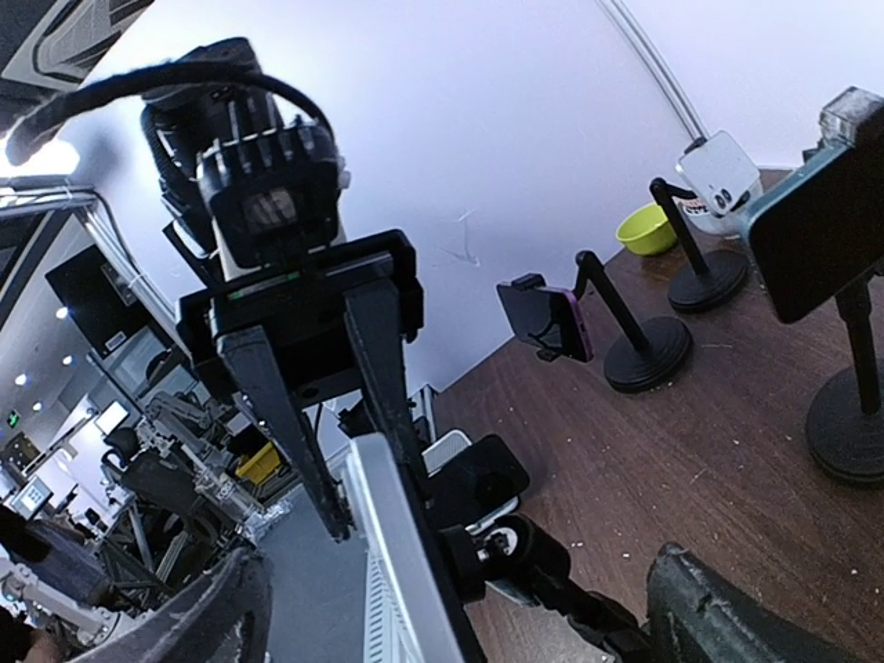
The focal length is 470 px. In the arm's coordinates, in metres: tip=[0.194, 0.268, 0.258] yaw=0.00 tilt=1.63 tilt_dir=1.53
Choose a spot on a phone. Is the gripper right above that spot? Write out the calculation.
Phone: at (544, 316)
Where the gripper would land: (456, 579)
Gap right in the picture ≈ 0.038 m
Gap up in the picture ≈ 0.350 m
Picture right, in the arm's axes = (cos(yaw), sin(yaw)) = (cos(0.00), sin(0.00)) = (1.000, 0.000)
Picture up, in the arm's axes = (-sin(yaw), cos(yaw)) = (0.000, 1.000)
Move = gap right * picture right + gap up * picture up = 0.038 * (1.000, 0.000) + 0.350 * (0.000, 1.000) = (0.038, 0.350) m
Goal = tip + move = (0.194, 0.268) + (0.038, 0.350) = (0.232, 0.618) m
Distance to move = sqrt(0.038^2 + 0.350^2) = 0.352 m
Lined up (within 0.02 m)? 0.352 >= 0.02, so no
